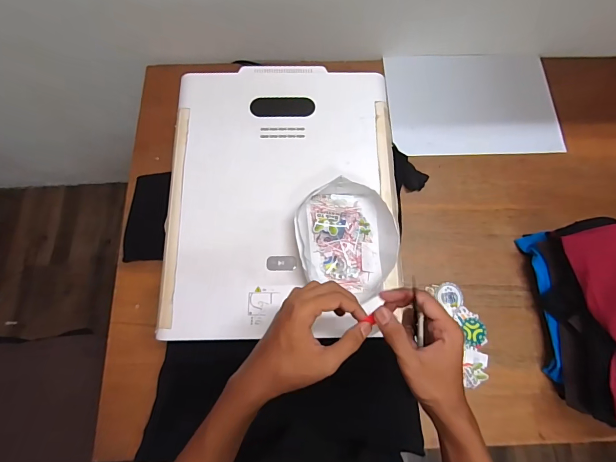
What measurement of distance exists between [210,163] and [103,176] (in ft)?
4.456

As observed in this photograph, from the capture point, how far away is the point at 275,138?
2.103 feet

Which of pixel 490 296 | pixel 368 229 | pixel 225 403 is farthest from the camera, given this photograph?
pixel 490 296

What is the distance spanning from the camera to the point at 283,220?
59.7 centimetres

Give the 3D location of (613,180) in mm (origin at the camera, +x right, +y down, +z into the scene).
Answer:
(714, -117, 807)

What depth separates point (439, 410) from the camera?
34.2 cm

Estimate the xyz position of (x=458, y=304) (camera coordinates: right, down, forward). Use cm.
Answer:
(31.6, 15.5, 72.5)

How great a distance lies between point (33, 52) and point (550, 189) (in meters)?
1.780

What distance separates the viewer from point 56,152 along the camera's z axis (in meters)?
1.570

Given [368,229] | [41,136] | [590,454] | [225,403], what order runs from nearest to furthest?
[225,403]
[368,229]
[590,454]
[41,136]

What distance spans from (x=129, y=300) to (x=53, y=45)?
122.5cm

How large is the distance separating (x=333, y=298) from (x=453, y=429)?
17.1cm

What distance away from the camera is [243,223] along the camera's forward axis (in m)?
0.596

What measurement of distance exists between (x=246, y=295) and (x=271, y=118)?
33.4 centimetres

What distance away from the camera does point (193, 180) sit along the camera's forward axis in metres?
0.619

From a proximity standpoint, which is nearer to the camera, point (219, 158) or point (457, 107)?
point (219, 158)

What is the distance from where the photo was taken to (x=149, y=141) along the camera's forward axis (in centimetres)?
82.9

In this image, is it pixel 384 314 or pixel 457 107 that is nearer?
pixel 384 314

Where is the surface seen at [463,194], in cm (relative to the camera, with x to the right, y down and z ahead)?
(36.2, -8.5, 80.2)

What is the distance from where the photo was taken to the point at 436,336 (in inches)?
14.07

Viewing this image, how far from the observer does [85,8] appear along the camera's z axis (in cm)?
138.9

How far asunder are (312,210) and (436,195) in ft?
1.184

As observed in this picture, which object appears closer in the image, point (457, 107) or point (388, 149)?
point (388, 149)
